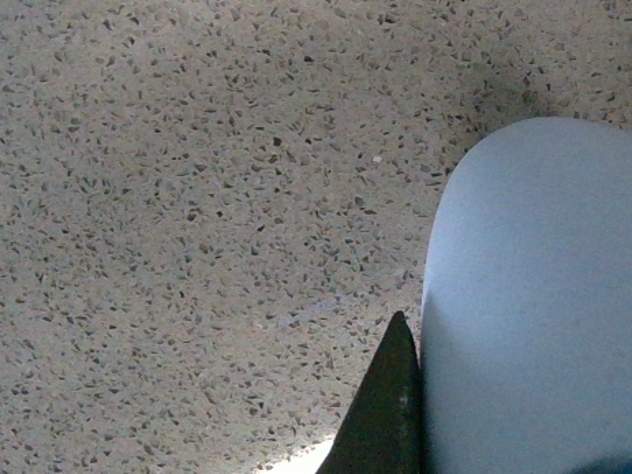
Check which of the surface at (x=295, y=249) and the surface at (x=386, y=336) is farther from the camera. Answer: the surface at (x=295, y=249)
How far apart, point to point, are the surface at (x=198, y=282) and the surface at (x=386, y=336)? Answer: roughly 10.4cm
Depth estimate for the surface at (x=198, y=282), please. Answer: roughly 18.2cm
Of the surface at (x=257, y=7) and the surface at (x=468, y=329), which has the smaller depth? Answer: the surface at (x=468, y=329)
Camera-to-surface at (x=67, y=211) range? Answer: roughly 18.6cm
